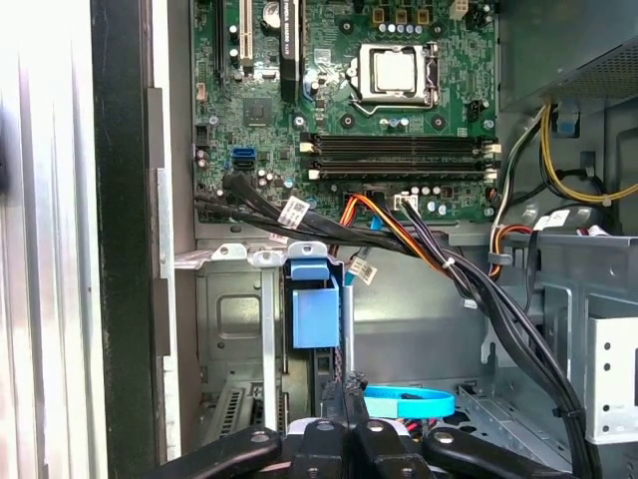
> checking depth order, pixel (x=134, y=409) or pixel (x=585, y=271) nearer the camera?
pixel (x=134, y=409)
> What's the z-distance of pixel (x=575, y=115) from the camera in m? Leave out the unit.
0.34
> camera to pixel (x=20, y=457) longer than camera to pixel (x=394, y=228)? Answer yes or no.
yes
